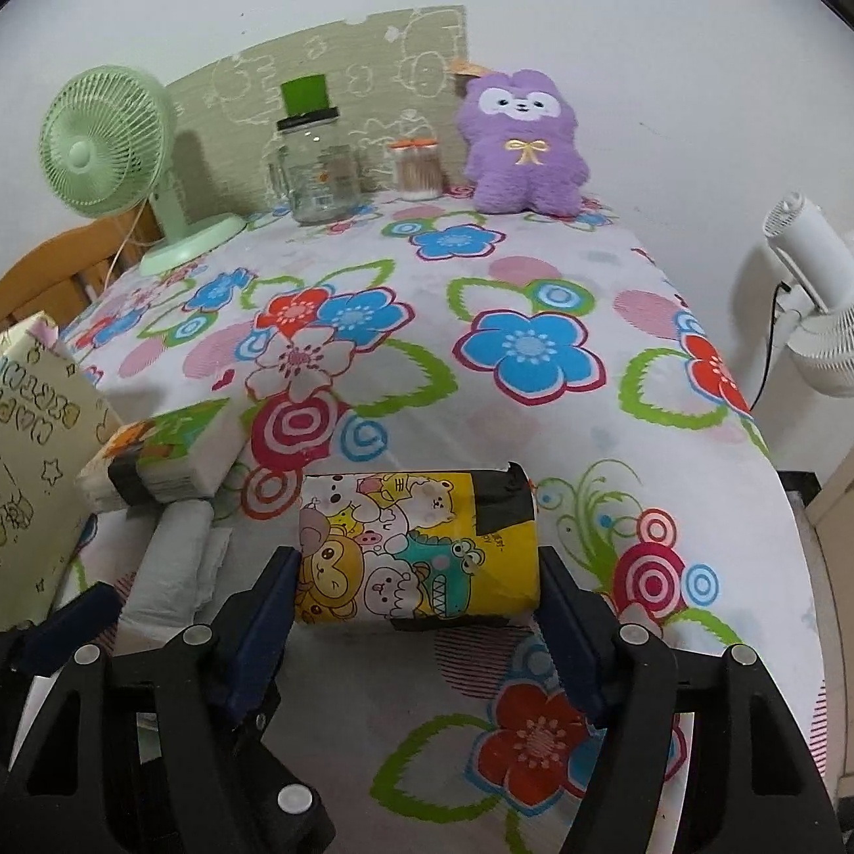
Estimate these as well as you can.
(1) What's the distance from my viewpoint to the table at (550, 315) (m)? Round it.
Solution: Close to 0.23 m.
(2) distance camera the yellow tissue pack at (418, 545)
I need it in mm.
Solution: Looks like 111 mm.
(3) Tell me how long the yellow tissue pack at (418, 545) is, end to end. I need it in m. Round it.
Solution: Somewhere around 0.07 m.
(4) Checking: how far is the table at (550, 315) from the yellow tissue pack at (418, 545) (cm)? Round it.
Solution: I get 18 cm.
